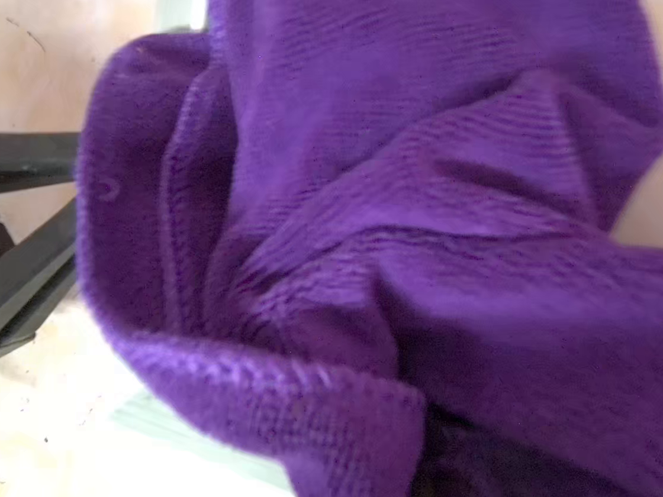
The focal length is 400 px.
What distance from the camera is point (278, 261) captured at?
0.08m

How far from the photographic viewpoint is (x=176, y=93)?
10.8cm

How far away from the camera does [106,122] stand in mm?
103

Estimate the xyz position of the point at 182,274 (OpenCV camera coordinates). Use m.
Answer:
(-0.034, 0.005, 0.096)

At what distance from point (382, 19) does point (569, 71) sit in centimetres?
4.4

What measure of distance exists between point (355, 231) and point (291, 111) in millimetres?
29

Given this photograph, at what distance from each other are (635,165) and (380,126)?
63 millimetres

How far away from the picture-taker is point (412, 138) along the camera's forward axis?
0.08m

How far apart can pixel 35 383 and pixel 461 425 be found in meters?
0.22

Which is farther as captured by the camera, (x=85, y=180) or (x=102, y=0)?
(x=102, y=0)

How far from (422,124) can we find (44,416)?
227 millimetres

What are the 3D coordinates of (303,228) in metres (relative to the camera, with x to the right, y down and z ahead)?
(-0.005, -0.004, 0.082)

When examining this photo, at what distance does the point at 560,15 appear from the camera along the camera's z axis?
86 millimetres

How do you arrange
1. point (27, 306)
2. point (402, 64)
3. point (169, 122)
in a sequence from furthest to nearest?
point (27, 306), point (169, 122), point (402, 64)

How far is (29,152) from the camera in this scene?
14.1 centimetres

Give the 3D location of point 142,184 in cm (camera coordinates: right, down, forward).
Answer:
(-4.7, -1.5, 10.4)

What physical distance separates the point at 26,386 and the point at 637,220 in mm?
271

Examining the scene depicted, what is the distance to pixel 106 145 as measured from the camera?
10.3cm

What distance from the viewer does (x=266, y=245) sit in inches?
3.33

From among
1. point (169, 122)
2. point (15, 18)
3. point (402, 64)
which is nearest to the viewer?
point (402, 64)

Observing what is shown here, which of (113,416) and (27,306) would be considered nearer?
(27,306)

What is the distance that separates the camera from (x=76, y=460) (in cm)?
19.6

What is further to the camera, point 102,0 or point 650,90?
point 102,0
